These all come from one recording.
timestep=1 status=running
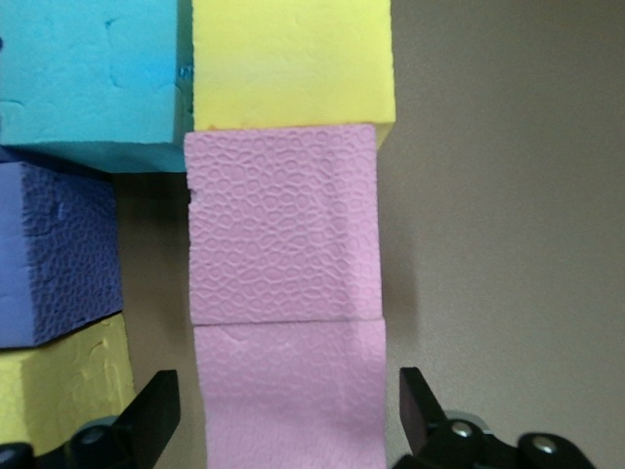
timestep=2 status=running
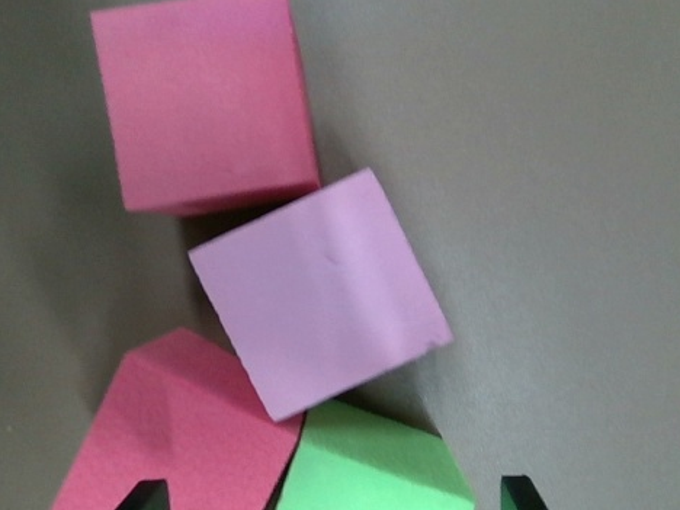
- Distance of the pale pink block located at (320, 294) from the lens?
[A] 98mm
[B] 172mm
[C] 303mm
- [B] 172mm
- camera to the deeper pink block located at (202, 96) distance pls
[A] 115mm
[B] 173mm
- [B] 173mm
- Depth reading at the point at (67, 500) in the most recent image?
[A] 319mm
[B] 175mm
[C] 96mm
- [B] 175mm
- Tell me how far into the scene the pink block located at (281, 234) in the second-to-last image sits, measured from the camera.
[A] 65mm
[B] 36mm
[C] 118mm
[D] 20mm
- [C] 118mm
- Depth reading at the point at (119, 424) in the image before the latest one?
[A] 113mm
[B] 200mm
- [A] 113mm
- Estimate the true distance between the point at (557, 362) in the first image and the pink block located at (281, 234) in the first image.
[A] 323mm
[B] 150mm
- [B] 150mm
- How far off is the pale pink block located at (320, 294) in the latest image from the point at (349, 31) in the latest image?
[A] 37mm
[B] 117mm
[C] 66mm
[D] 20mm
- [B] 117mm
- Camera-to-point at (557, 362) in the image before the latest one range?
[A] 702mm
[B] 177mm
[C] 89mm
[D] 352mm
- [B] 177mm
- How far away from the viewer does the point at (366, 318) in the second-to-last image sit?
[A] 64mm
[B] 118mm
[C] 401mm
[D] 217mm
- [B] 118mm
